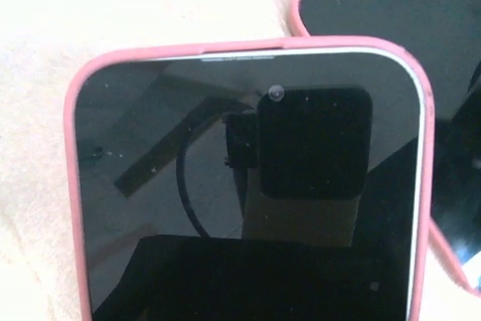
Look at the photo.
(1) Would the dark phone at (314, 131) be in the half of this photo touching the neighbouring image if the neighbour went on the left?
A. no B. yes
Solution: A. no
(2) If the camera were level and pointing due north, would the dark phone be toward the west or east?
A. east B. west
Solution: A. east
